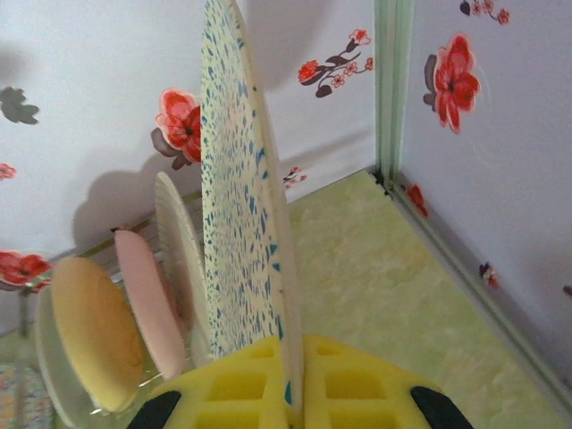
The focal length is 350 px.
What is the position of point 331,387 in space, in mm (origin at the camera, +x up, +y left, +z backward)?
(-35, -9, -70)

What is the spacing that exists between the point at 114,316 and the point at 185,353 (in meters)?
0.10

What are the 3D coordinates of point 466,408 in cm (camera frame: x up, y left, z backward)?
(-22.5, -20.7, -40.0)

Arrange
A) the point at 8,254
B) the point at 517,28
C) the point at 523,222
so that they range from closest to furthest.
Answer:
the point at 517,28
the point at 523,222
the point at 8,254

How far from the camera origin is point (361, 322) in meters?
0.48

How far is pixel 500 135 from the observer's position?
359 mm

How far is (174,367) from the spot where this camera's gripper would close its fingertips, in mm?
339

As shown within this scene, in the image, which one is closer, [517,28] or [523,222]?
[517,28]

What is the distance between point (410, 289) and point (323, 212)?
0.621 ft

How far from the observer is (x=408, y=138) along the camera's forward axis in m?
0.54

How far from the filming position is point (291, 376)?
0.220ft

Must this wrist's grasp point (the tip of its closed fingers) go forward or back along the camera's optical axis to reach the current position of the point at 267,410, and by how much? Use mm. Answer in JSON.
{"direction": "back", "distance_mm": 35}

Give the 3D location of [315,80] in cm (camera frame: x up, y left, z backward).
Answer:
(17.8, -3.5, -46.2)

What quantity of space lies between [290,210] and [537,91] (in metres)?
0.39

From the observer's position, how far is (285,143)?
1.713ft

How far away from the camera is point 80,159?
42.1 cm

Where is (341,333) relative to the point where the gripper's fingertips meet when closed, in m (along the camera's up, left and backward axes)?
(-0.126, -0.071, -0.383)

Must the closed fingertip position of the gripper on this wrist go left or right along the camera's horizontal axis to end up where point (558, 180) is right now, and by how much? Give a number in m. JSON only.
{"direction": "right", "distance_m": 0.248}

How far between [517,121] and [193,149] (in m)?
0.38

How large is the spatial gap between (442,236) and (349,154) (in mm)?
205

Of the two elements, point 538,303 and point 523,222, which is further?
point 538,303

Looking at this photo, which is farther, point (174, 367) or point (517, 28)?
point (174, 367)

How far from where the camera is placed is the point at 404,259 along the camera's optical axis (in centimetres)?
51.9

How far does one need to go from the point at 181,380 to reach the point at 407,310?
458mm

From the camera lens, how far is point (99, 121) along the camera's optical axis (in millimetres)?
396

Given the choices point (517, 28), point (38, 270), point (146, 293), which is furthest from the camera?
point (38, 270)

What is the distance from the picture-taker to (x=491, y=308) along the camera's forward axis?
0.48 meters
